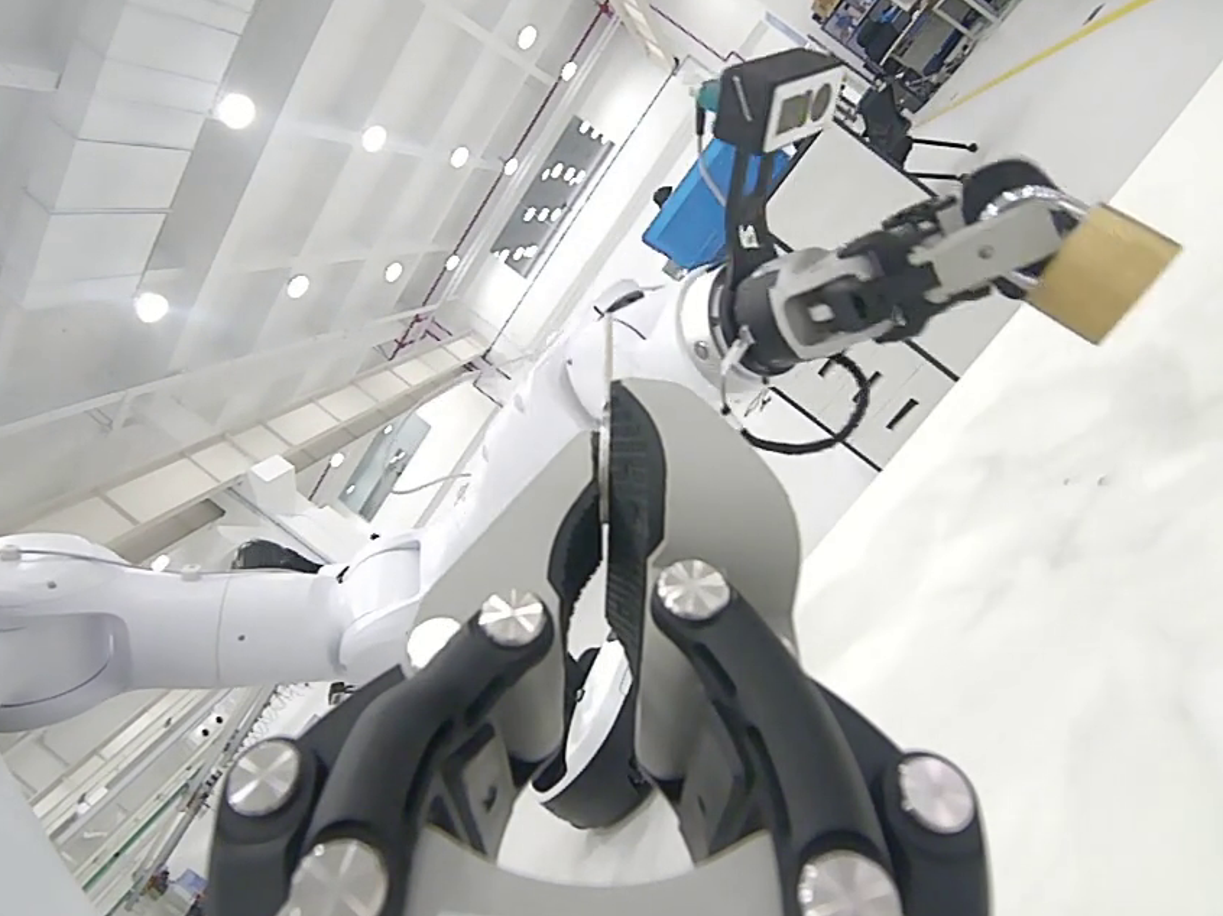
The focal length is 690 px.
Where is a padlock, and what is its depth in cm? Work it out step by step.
Location: (1109, 275)
Edge pixels: (1065, 243), (1137, 301)
Size in the image = sqrt((1137 - 1065)^2 + (301 - 243)^2) = 92 px
Actual size ≈ 3.4 cm
Distance = focal length * actual size / size in the image = 690 * 3.4 / 92 = 25.5 cm
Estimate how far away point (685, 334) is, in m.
0.380
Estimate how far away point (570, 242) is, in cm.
606.9
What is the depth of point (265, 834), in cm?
6.5
